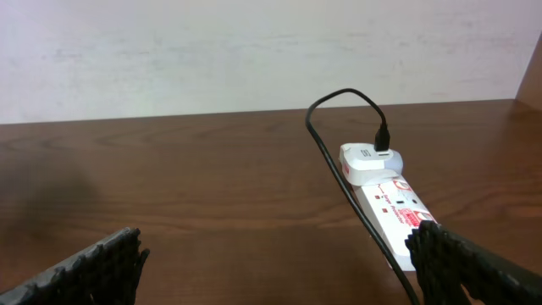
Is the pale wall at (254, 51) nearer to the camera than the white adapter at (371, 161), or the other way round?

The white adapter is closer to the camera.

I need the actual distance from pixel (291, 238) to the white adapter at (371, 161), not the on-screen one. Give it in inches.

Around 5 in.

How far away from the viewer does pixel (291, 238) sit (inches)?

Roughly 12 in from the viewpoint.

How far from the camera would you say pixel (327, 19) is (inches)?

It's 21 in away.

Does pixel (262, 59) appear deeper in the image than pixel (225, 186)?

yes

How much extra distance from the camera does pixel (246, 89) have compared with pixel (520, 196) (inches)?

Roughly 10 in.

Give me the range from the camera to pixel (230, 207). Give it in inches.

Close to 14 in.

